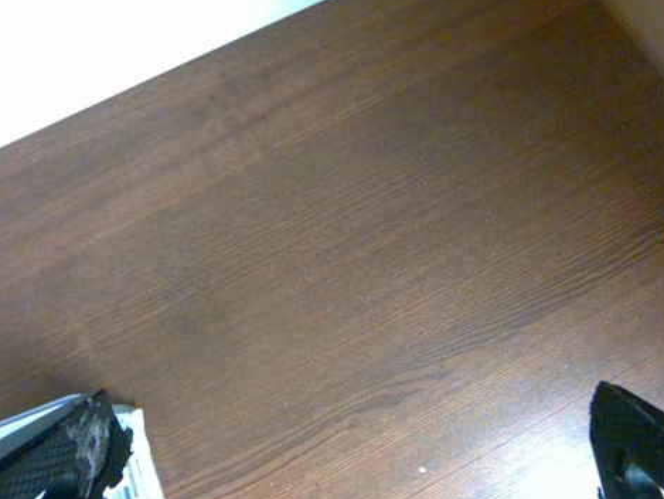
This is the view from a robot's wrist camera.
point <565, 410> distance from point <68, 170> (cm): 54.3
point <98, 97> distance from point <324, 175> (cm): 26.6
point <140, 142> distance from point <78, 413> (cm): 46.1
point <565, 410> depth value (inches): 16.2
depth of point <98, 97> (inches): 19.7
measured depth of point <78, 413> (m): 0.082
